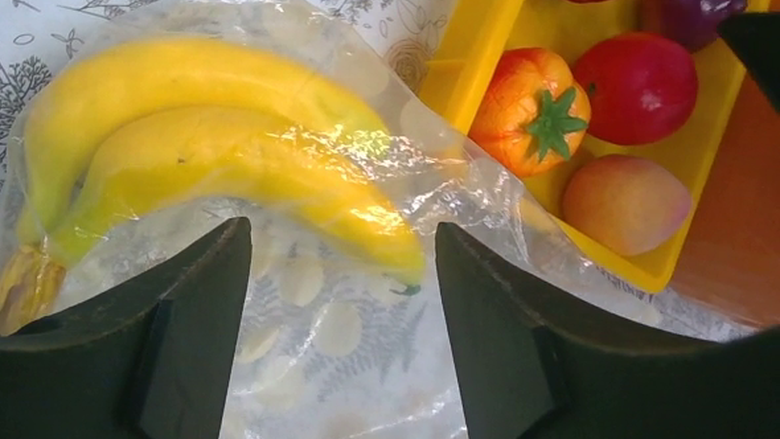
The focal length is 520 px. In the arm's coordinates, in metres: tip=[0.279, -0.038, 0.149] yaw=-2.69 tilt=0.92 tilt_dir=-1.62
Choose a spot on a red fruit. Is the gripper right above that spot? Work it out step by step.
Red fruit: at (637, 78)
Going straight down, the gripper lands at: (256, 200)
Offset right in the image ≈ 0.256 m
Offset up in the image ≈ 0.057 m
Image right, in the arm's axes = (cos(yaw), sin(yaw)) = (cos(-2.69), sin(-2.69)) = (-0.900, -0.436)
Image up, in the arm's axes = (-sin(yaw), cos(yaw)) = (0.436, -0.900)
Move = offset right × image right + offset up × image up = 0.256 × (-0.900, -0.436) + 0.057 × (0.436, -0.900) = (-0.206, -0.163) m
New position = tip + move = (0.279, -0.038) + (-0.206, -0.163) = (0.073, -0.201) m
Distance to move = √((-0.206)² + (-0.163)²) = 0.263 m
Lined up (within 0.02 m)? 0.263 ≥ 0.02, so no
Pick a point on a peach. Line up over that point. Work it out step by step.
Peach: at (628, 204)
Going straight down, the gripper lands at: (256, 200)
Offset right in the image ≈ 0.261 m
Offset up in the image ≈ -0.025 m
Image right, in the arm's axes = (cos(yaw), sin(yaw)) = (cos(-2.69), sin(-2.69)) = (-0.900, -0.436)
Image up, in the arm's axes = (-sin(yaw), cos(yaw)) = (0.436, -0.900)
Move = offset right × image right + offset up × image up = 0.261 × (-0.900, -0.436) + (-0.025) × (0.436, -0.900) = (-0.246, -0.091) m
New position = tip + move = (0.279, -0.038) + (-0.246, -0.091) = (0.033, -0.129) m
Distance to move = √((-0.246)² + (-0.091)²) = 0.262 m
Lined up before the move (within 0.02 m)? 0.262 ≥ 0.02, so no
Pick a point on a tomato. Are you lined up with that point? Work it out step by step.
Tomato: at (532, 119)
Going straight down, the gripper lands at: (256, 200)
Offset right in the image ≈ 0.157 m
Offset up in the image ≈ 0.031 m
Image right, in the arm's axes = (cos(yaw), sin(yaw)) = (cos(-2.69), sin(-2.69)) = (-0.900, -0.436)
Image up, in the arm's axes = (-sin(yaw), cos(yaw)) = (0.436, -0.900)
Move = offset right × image right + offset up × image up = 0.157 × (-0.900, -0.436) + 0.031 × (0.436, -0.900) = (-0.128, -0.096) m
New position = tip + move = (0.279, -0.038) + (-0.128, -0.096) = (0.151, -0.134) m
Distance to move = √((-0.128)² + (-0.096)²) = 0.160 m
Lined up (within 0.02 m)? 0.160 ≥ 0.02, so no
